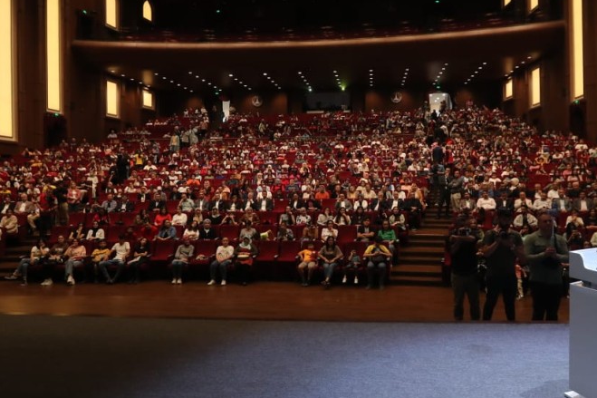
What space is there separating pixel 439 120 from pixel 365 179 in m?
9.14

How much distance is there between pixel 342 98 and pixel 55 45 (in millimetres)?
16885

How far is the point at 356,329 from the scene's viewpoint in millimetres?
4991

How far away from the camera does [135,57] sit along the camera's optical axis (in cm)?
2386

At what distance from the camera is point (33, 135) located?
1981 centimetres

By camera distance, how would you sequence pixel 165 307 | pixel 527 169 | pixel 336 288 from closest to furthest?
pixel 165 307 → pixel 336 288 → pixel 527 169

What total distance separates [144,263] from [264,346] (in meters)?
5.92

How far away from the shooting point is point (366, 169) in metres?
14.9

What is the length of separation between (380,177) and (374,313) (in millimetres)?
7720

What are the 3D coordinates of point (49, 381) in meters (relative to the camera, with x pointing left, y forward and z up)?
(1.67, 3.91, -1.23)

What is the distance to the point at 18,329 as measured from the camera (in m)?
5.42

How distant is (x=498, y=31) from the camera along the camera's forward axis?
20237 mm

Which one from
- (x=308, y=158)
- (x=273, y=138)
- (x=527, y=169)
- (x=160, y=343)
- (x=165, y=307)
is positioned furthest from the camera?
(x=273, y=138)

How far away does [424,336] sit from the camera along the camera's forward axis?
4621 millimetres

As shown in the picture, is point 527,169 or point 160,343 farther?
point 527,169

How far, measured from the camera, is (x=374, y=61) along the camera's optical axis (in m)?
24.2

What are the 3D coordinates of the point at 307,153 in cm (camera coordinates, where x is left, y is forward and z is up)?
(-33, 1852, 154)

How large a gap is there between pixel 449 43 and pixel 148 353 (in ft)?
66.1

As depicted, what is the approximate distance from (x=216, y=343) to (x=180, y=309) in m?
2.12

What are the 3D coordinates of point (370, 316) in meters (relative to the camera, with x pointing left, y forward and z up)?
(-0.82, 6.25, -1.33)

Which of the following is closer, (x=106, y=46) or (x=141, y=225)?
(x=141, y=225)

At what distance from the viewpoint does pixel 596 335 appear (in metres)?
2.91

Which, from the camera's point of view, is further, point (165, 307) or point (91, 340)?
point (165, 307)
